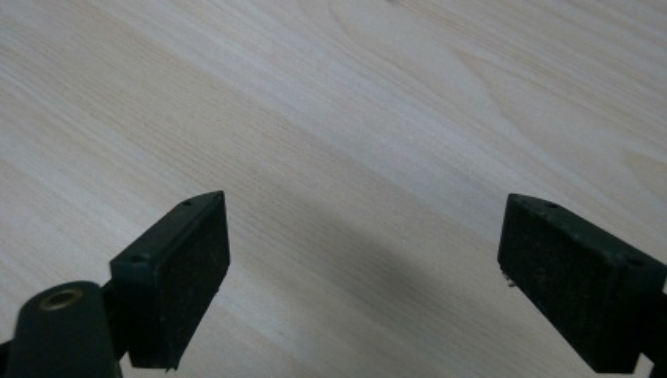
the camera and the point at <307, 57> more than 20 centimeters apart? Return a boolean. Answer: False
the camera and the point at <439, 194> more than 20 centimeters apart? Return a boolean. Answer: False
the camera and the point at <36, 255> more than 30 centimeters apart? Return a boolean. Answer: False
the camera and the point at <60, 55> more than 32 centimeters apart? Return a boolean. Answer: False
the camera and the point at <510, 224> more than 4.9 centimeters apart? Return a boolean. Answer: True
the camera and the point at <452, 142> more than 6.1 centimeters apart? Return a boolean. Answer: True
